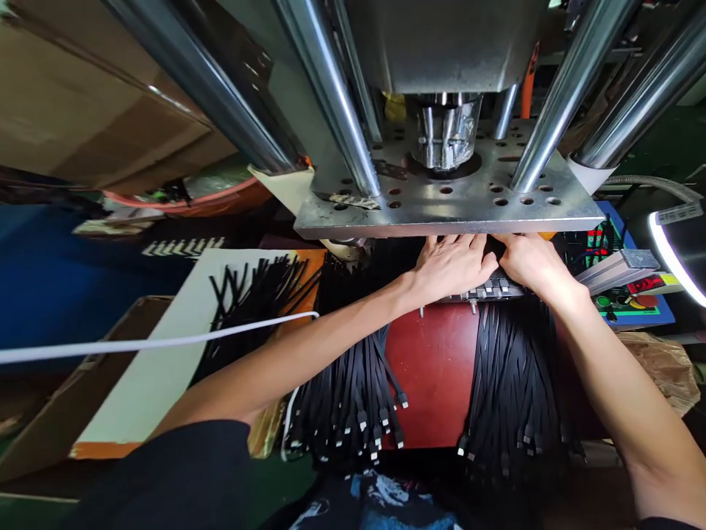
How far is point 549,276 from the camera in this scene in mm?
210

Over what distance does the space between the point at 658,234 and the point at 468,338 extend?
0.30 m

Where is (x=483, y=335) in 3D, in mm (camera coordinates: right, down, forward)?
(201, 150, 316)

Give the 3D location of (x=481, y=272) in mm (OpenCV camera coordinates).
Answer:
(157, 14, 252)

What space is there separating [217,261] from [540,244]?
1.903 feet

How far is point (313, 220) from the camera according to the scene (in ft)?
0.75

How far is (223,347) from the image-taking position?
43.5cm

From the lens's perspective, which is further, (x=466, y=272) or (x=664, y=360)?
(x=664, y=360)

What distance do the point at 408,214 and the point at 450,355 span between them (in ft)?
0.92

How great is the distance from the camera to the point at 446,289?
0.791ft

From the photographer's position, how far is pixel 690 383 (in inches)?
12.64

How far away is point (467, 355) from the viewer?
0.31 metres

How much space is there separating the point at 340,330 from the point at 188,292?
396mm

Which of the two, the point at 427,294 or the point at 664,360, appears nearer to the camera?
the point at 427,294

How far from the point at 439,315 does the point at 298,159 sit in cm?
33.7

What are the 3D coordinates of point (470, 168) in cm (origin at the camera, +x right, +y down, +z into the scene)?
(13.0, -14.6, 23.3)

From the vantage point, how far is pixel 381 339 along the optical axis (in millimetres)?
366

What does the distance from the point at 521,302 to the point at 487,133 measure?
1.086 ft

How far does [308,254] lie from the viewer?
0.50 m

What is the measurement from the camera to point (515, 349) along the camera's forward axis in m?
0.28
